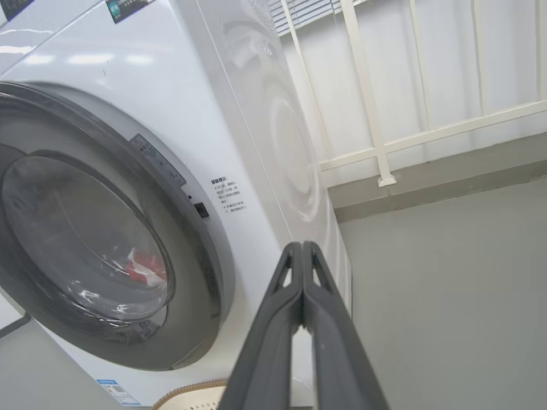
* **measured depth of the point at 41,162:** 44.6 centimeters
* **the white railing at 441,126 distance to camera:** 108.5 centimeters
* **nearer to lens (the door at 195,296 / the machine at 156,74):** The machine
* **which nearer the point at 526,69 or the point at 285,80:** The point at 285,80
